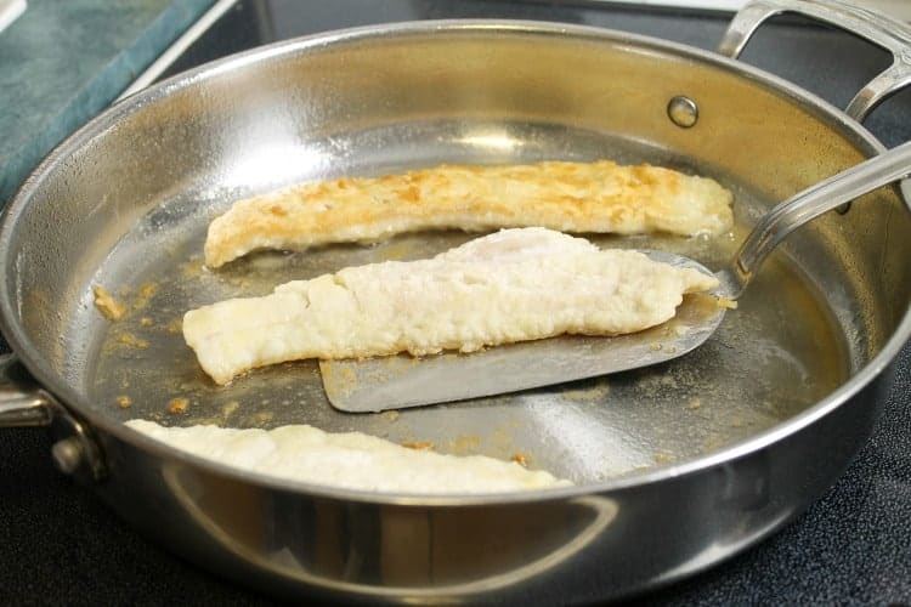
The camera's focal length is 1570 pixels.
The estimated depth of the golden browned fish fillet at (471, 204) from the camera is 58.7 cm.
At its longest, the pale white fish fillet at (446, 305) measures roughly 18.3 cm.
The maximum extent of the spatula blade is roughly 13.2 cm.
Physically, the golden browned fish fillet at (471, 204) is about 19.6 cm in length.
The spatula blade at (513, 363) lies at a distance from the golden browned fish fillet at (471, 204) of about 8.3 cm.
